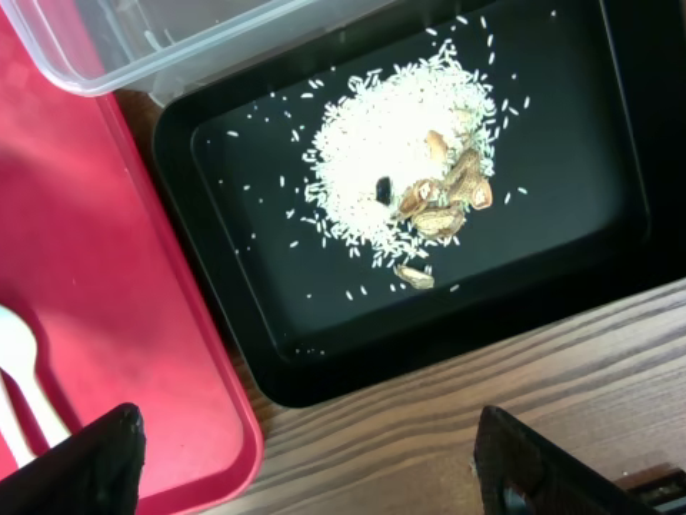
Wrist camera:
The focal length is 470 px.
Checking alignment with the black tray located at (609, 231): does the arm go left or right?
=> Easy: right.
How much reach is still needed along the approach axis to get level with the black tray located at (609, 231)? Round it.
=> I'd say 19 cm.
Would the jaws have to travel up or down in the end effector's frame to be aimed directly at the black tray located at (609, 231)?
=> Move the gripper down.
